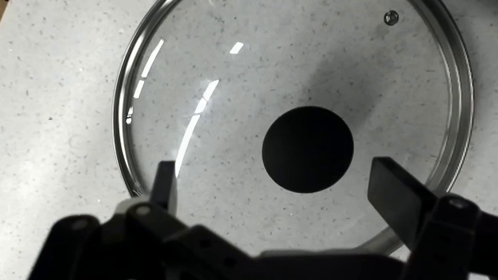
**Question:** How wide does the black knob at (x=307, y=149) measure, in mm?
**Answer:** approx. 58 mm

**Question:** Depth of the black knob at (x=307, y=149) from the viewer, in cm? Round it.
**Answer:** approx. 23 cm

